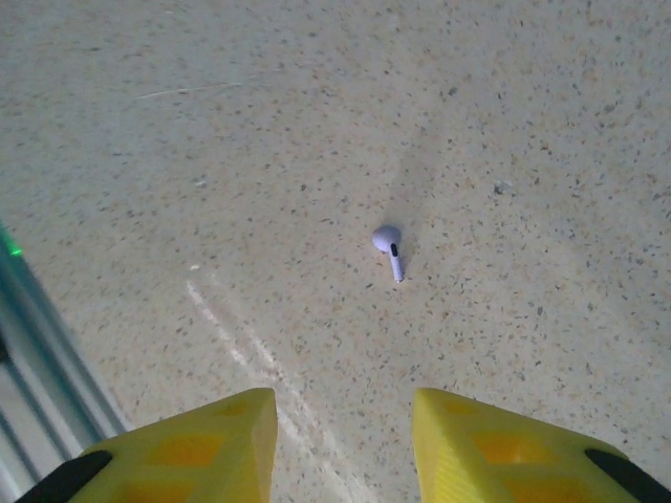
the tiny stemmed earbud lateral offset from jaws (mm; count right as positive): 26
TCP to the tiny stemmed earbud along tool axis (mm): 148
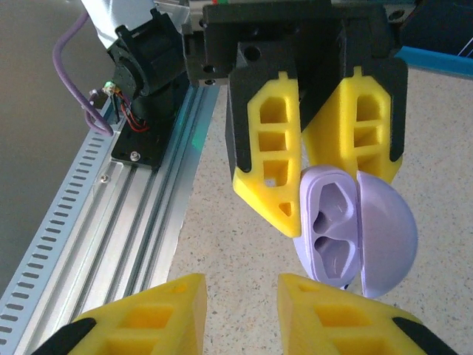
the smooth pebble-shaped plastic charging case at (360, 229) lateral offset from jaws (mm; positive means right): 43
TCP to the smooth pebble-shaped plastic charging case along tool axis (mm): 18
